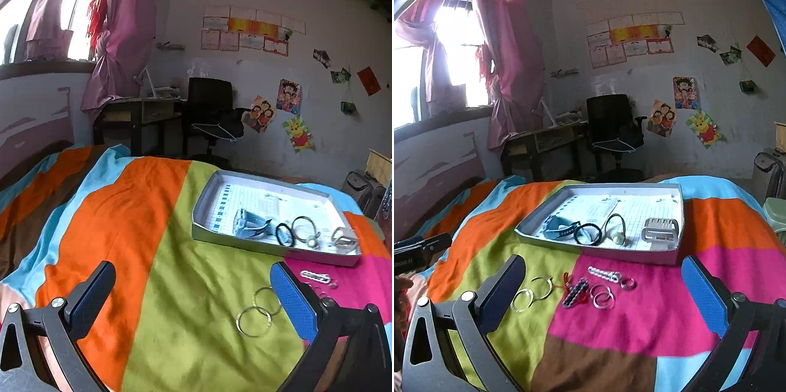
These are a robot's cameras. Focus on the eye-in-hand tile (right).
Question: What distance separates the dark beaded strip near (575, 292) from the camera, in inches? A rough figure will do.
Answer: 10 inches

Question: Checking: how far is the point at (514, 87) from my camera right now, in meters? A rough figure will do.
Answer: 1.32 meters

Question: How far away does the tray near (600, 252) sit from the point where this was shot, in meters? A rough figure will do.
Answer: 0.30 meters

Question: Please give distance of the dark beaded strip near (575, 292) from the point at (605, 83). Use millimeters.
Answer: 2174 millimeters

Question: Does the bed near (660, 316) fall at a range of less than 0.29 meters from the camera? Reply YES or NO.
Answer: YES

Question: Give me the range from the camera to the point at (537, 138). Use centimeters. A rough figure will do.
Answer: 118 centimeters

